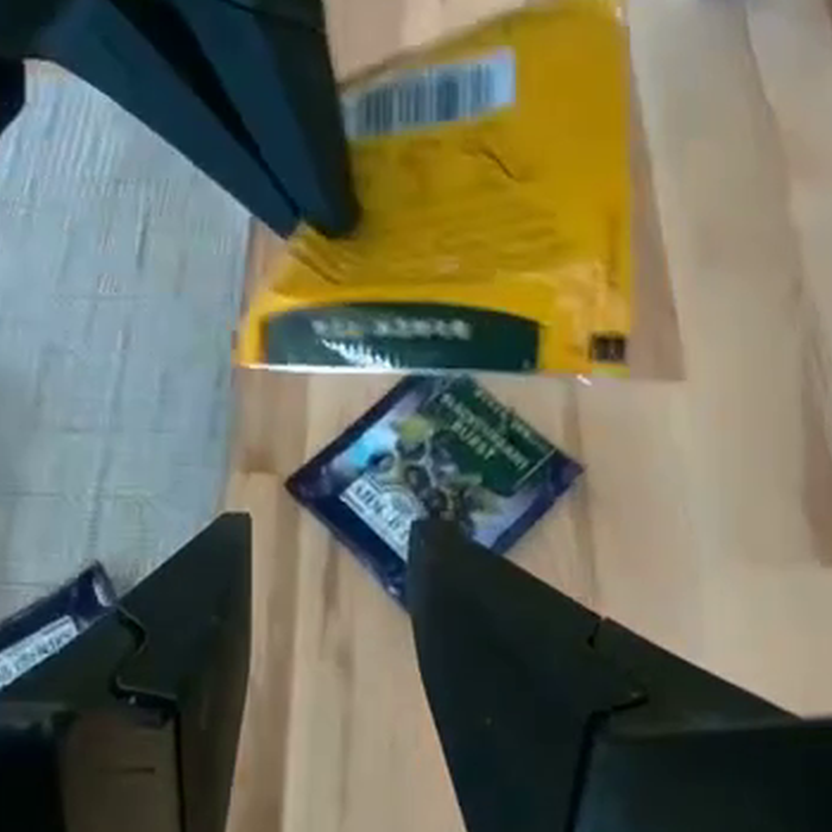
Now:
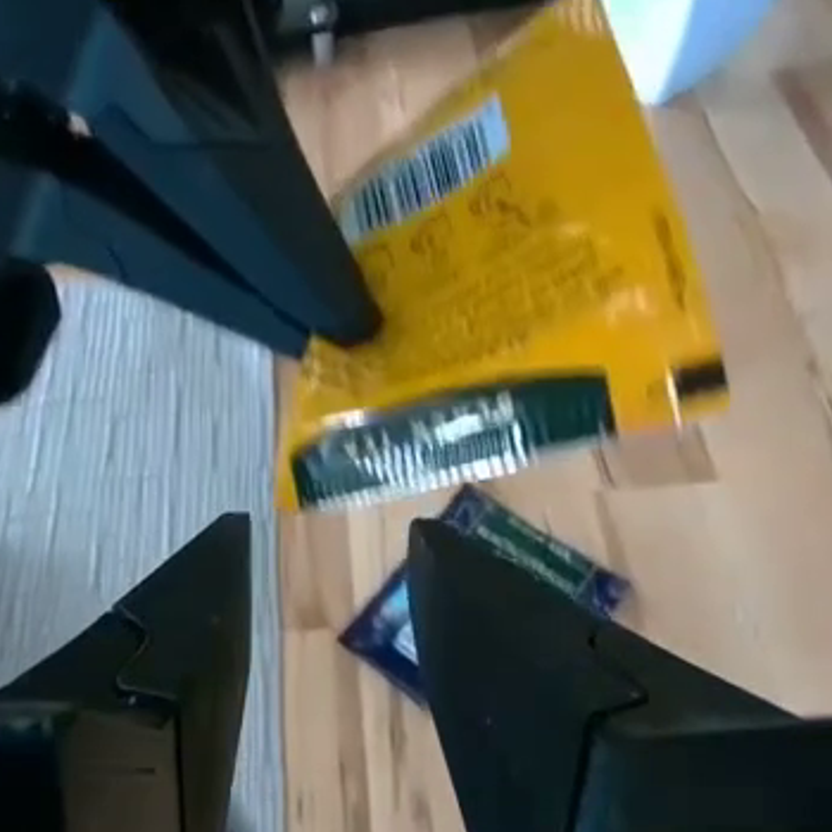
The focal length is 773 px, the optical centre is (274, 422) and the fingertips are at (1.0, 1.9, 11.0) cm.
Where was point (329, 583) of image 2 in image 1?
[281, 432]
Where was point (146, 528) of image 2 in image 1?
[96, 349]
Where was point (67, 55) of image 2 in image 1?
out of view
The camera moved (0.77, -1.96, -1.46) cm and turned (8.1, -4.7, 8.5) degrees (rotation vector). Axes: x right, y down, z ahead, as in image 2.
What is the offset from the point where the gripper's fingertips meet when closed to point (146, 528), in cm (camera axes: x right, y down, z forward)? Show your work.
Match in image 1: (96, 349)
Lens distortion: small
With the camera's turn undone = (96, 349) rotated by (-8.1, 4.7, -8.5) degrees = (161, 480)
Parallax in y = 480 − 528 = -48 px
Pixels from centre = 480 − 422 = 58 px
Depth = (focal length × move down − pixels from centre × move ahead) / parallax = (773 × (-1.96) − 58 × (-1.46)) / (-48) = (-1515.08 − (-84.68)) / (-48) = -1430.4 / (-48) = 29.8 cm
Right of the camera = (x − centre x) × depth / focal length = (146 − 274) × 29.8 / 773 = -4.9 cm
Down from the camera = (y − centre y) × depth / focal length = (528 − 422) × 29.8 / 773 = 4.1 cm
Offset = (right, down, depth) − fingertips = (-4.9, 4.1, 29.8) − (1.0, 1.9, 11.0) = (-5.9, 2.2, 18.8) cm
Between the fingers? no
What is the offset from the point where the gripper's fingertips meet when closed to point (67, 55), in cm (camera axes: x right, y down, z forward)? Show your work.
Match in image 1: out of view, so can't triangulate
Depth ≈ 11.2 cm
Right of the camera = (x − centre x) × depth / focal length = (67 − 274) × 11.2 / 773 = -3.0 cm
Down from the camera = (y − centre y) × depth / focal length = (55 − 422) × 11.2 / 773 = -5.3 cm
Offset = (right, down, depth) − fingertips = (-3.0, -5.3, 11.2) − (1.0, 1.9, 11.0) = (-4.0, -7.2, 0.2) cm
Between the fingers? no
